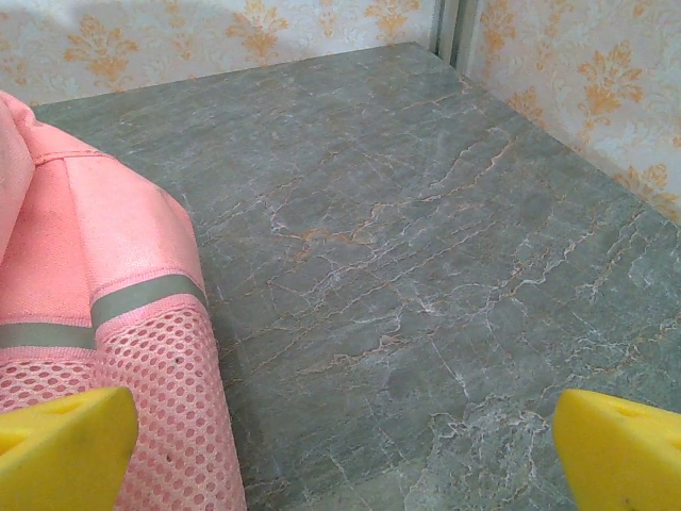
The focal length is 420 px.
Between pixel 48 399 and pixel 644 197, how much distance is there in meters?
0.36

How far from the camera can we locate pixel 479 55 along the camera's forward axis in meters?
0.42

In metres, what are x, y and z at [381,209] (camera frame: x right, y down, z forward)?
(0.023, -0.027, 0.259)

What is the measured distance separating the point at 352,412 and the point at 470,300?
0.08 meters

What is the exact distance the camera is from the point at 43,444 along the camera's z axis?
0.07m

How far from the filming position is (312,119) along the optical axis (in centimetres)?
34.1

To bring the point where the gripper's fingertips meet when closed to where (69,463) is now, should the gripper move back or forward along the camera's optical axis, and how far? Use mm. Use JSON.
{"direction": "back", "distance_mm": 20}

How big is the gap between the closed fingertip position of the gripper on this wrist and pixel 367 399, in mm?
85

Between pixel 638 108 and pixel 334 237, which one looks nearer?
pixel 334 237

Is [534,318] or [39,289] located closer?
[39,289]

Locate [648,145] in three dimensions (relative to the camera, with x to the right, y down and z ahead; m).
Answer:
(0.212, -0.074, 0.287)

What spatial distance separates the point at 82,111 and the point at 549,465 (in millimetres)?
426

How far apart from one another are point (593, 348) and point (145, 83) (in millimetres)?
424

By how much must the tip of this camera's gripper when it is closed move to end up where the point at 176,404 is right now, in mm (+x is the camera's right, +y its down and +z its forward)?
(-46, 6, 19)

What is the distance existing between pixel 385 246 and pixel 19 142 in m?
0.17

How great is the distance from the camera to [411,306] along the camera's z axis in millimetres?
207

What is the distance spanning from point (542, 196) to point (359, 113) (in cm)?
16.2

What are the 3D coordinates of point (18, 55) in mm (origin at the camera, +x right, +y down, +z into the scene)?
(-277, -167, 351)

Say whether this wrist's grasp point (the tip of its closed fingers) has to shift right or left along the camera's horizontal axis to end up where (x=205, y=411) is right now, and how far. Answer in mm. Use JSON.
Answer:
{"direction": "left", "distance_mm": 39}

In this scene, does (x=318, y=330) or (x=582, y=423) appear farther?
(x=318, y=330)

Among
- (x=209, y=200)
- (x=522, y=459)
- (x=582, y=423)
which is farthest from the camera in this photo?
(x=209, y=200)

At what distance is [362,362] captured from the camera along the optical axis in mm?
186

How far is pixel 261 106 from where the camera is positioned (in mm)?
360

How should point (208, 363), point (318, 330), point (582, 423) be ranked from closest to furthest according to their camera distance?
point (582, 423) < point (208, 363) < point (318, 330)

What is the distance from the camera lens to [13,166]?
14.0cm

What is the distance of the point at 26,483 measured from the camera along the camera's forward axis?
0.06 meters

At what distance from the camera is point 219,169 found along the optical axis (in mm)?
294
